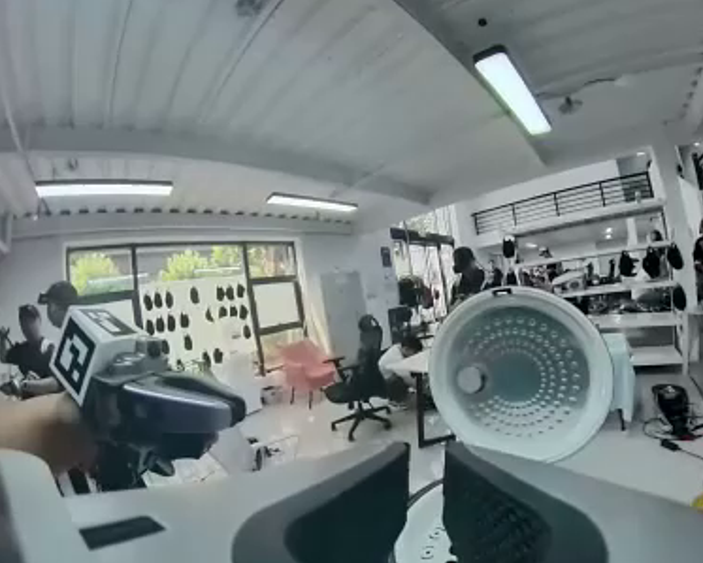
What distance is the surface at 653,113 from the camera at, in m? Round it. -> 1.68
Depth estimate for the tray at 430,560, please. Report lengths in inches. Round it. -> 10
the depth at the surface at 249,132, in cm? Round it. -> 248
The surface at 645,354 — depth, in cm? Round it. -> 198
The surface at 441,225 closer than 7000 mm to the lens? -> yes
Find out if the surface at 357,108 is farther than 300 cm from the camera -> no
